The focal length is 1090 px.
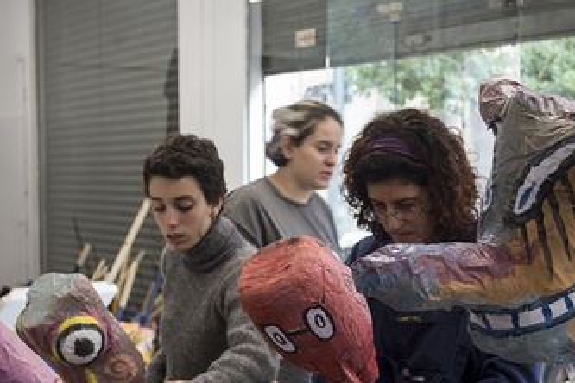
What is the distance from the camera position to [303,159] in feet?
10.8

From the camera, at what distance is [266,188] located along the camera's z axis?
10.9 ft

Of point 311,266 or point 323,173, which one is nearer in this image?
point 311,266

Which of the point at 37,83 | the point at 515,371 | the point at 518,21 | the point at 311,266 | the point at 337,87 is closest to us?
the point at 311,266

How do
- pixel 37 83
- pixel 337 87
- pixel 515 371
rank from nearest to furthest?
1. pixel 515 371
2. pixel 337 87
3. pixel 37 83

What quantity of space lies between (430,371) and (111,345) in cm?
64

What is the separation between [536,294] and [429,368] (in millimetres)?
801

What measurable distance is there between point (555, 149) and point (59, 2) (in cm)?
771

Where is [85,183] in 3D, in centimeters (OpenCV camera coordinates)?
(-150, -5, 818)

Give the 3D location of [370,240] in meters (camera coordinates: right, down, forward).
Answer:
(0.17, 0.10, 2.20)

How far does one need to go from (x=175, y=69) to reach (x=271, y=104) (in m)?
1.28

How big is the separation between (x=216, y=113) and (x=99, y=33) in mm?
2207

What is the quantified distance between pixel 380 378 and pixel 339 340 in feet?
1.87

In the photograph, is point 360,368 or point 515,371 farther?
point 515,371

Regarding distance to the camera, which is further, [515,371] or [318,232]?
[318,232]

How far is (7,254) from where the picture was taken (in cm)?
912

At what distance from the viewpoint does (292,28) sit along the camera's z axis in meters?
5.54

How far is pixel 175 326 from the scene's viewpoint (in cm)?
272

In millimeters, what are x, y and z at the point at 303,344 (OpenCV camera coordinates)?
(22, 217, 1542)

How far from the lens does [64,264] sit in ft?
27.9

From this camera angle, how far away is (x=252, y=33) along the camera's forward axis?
5.80 metres

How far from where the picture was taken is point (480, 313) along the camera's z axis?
1.31m

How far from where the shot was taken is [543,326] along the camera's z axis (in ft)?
4.16
